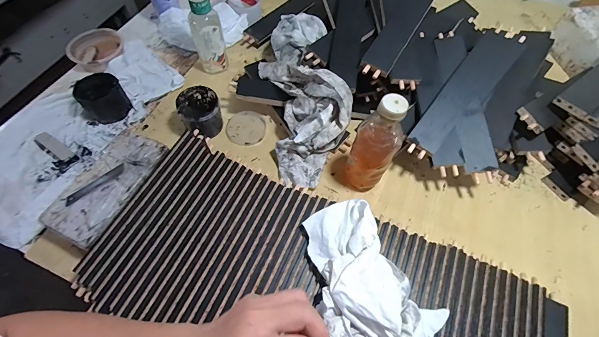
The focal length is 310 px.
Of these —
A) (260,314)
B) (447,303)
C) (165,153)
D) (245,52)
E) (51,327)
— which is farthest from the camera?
(245,52)

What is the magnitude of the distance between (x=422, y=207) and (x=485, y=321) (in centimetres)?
20.3

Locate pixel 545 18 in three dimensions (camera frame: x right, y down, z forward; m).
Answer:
(0.706, -0.431, 0.882)

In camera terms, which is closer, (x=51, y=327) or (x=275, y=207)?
(x=51, y=327)

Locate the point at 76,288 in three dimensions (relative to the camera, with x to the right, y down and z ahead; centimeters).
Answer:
(-32.1, 17.3, 44.3)

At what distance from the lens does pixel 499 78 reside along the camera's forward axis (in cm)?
60.1

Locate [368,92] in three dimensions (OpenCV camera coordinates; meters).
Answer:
(0.146, -0.160, 0.646)

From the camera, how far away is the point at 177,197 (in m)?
0.500

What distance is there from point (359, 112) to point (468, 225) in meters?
0.305

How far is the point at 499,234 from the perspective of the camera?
55.5 cm

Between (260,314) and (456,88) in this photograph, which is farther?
(456,88)

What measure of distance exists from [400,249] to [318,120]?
25.4cm

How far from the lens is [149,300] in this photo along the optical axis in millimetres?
424

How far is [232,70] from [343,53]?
274 millimetres

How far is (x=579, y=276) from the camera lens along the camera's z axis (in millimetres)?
519

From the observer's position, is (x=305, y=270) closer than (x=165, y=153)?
Yes

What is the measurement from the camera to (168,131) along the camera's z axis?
2.058 feet

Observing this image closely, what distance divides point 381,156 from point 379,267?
6.54 inches

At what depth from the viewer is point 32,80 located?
1.283m

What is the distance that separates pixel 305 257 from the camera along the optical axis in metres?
0.463

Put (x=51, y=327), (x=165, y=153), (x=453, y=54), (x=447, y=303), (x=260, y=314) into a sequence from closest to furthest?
1. (x=260, y=314)
2. (x=51, y=327)
3. (x=447, y=303)
4. (x=165, y=153)
5. (x=453, y=54)

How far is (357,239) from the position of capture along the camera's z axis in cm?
43.5

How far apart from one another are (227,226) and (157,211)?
0.114 meters
